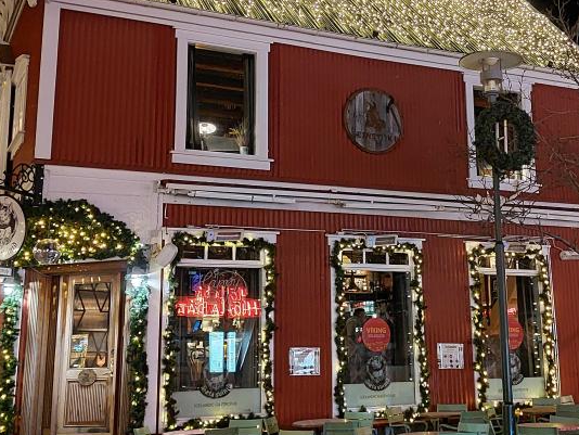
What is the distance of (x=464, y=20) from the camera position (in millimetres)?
15709

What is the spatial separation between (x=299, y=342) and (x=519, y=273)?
4700mm

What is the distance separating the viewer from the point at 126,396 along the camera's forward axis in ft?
36.4

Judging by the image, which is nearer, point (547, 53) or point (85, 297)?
point (85, 297)

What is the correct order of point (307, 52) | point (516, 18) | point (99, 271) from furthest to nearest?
point (516, 18)
point (307, 52)
point (99, 271)

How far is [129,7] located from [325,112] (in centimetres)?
371

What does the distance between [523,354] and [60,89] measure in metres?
9.28

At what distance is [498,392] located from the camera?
45.3 ft

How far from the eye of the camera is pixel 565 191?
49.7ft

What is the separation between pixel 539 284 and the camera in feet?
47.8

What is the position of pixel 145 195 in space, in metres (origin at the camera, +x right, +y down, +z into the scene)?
(-2.16, -0.34, 11.87)

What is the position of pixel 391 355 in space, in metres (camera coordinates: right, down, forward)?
(1.74, 2.32, 13.24)

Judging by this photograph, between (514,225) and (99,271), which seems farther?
(514,225)

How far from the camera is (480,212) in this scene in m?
13.4

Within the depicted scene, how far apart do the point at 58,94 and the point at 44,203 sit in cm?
169

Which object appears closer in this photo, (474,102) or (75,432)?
(75,432)

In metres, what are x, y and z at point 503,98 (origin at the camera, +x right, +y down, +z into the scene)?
(2.58, -1.43, 9.12)

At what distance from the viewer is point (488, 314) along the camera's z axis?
1401 cm

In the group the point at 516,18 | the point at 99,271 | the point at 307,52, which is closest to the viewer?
the point at 99,271

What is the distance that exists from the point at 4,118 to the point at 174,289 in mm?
4803

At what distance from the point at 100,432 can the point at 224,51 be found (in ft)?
20.8

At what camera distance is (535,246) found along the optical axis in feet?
47.7

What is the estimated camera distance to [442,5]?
1590 centimetres
